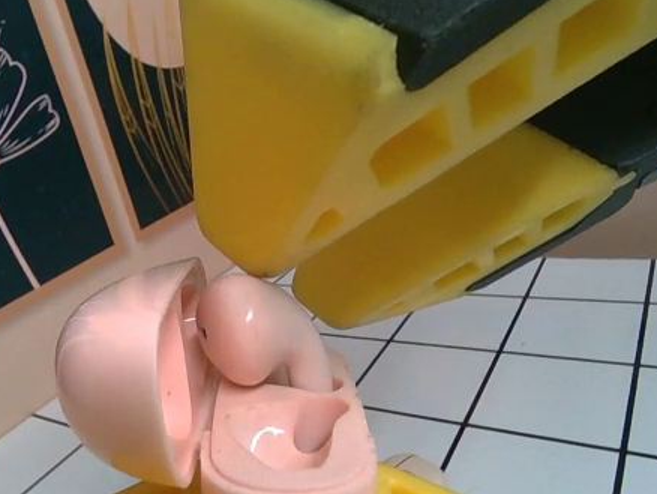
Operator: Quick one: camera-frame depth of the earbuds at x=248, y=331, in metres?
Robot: 0.077 m.
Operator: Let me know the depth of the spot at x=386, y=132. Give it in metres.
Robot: 0.064 m.
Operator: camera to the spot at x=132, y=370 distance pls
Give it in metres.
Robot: 0.060 m.
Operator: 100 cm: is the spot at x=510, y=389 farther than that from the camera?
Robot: No.
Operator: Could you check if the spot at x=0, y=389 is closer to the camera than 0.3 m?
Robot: No.
